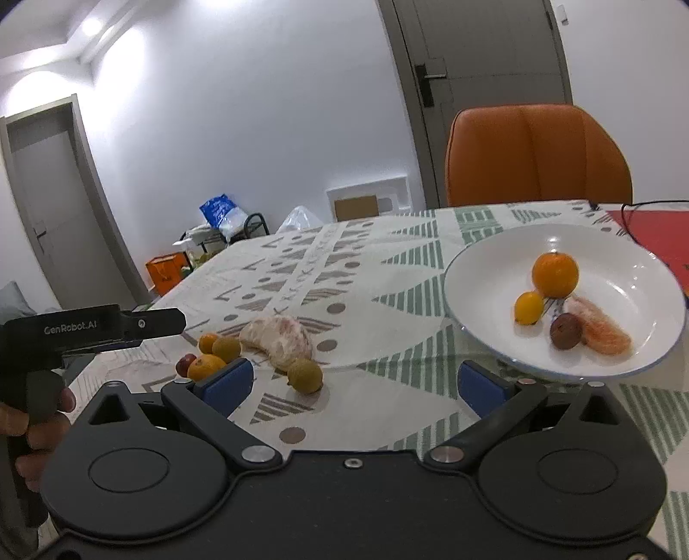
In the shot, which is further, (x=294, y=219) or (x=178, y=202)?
(x=178, y=202)

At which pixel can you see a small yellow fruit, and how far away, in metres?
[529,307], 0.218 metres

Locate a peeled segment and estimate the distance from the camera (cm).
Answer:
(603,330), 17.0 cm

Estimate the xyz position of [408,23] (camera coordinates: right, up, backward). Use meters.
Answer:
(0.273, 1.300, -1.188)

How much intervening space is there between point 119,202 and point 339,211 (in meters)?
1.987

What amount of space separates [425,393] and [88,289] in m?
2.827

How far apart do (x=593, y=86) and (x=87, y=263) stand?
136.14 inches

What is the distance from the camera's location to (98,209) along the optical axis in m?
1.988

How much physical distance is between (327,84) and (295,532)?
1811mm

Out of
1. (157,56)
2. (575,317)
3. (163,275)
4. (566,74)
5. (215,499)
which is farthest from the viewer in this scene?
(163,275)

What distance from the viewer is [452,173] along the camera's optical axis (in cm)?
62.5

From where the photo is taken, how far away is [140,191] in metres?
2.126

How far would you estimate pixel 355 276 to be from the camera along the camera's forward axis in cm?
36.8

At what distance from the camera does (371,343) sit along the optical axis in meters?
0.264

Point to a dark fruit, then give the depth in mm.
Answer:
(566,331), 185 mm

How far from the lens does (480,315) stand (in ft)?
0.777

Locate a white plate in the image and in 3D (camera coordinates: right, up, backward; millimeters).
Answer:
[620, 275], at (240, 8, -216)

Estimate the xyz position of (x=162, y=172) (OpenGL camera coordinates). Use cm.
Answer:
(-143.3, 83.6, -199.1)

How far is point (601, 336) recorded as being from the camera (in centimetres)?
17.0

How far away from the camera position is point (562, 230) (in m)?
0.274

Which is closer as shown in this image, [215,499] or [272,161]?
[215,499]
